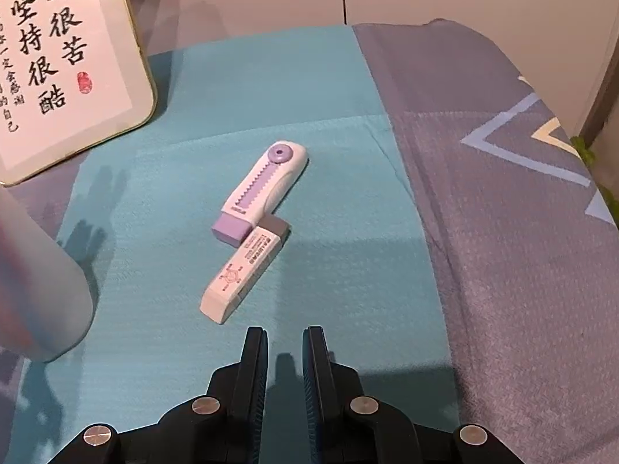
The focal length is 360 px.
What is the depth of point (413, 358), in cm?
15.5
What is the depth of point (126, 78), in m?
0.256
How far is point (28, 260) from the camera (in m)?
0.142
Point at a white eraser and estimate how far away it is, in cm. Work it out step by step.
Position in the image: (244, 273)
Opposite edges: (207, 316), (281, 219)
Size in pixels = sqrt((281 - 207)^2 + (316 - 219)^2) = 122 px
True size: about 6.6 cm
Depth = focal length * true size / size in pixels = 360 * 6.6 / 122 = 19.5 cm
